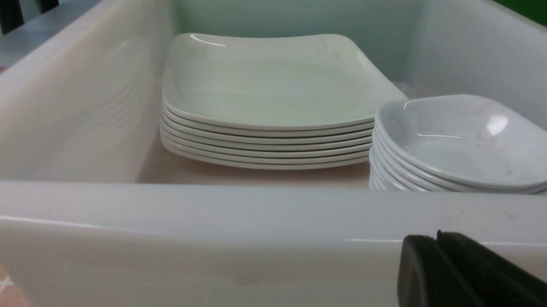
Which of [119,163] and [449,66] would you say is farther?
[449,66]

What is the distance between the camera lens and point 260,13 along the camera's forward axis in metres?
0.576

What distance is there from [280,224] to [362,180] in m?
0.280

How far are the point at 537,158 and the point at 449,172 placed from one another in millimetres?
93

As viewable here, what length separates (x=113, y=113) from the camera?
34.5 centimetres

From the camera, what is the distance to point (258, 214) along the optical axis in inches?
5.43

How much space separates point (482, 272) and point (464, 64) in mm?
420

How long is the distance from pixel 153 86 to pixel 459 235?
39.3 centimetres

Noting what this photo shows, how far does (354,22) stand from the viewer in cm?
57.8

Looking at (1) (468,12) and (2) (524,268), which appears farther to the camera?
(1) (468,12)

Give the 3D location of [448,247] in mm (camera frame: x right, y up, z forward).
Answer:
(44, -24, 105)

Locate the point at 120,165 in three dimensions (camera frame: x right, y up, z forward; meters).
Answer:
(-0.131, -0.010, 0.359)

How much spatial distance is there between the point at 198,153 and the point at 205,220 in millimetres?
239

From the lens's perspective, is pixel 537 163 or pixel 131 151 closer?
pixel 537 163

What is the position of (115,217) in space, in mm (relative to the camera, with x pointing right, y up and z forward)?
(-52, -21, 137)

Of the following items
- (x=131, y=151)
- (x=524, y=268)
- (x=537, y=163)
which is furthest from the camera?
(x=131, y=151)

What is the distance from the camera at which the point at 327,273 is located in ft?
0.444

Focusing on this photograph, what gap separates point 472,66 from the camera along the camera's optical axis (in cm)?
44.5

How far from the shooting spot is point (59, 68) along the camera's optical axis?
266 mm

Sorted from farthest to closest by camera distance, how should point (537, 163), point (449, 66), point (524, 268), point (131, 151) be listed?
point (449, 66)
point (131, 151)
point (537, 163)
point (524, 268)

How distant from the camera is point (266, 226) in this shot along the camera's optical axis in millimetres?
134

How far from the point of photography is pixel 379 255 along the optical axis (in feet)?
0.425
